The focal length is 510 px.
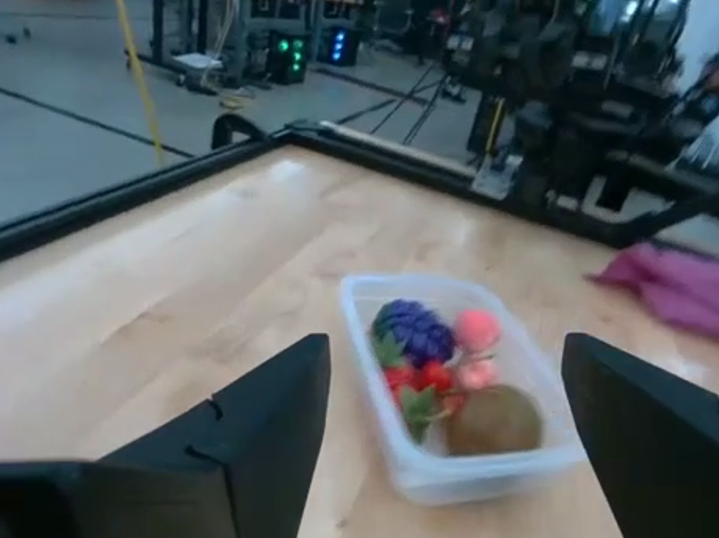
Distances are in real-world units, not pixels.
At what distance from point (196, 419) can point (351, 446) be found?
24.2 centimetres

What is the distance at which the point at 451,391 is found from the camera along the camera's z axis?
325 mm

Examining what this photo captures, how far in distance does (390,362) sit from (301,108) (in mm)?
3787

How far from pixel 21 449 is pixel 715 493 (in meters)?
0.30

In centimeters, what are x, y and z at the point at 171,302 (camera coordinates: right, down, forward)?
(-13.8, 2.5, 38.7)

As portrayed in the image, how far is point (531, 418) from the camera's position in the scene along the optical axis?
0.28 meters

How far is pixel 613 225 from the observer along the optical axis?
2.222 feet

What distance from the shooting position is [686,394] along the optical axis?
0.07 meters

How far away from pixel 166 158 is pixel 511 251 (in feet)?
7.54

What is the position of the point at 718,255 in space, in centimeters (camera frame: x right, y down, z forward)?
(52.6, -2.0, 69.5)

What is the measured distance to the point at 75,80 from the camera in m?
3.33

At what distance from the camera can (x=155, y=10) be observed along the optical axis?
152.63 inches

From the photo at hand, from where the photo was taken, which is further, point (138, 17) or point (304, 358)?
point (138, 17)

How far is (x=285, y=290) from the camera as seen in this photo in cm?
43.0

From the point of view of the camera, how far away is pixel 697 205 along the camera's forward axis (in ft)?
2.11

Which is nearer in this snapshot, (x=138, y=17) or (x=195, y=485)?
(x=195, y=485)

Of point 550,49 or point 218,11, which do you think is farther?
point 218,11
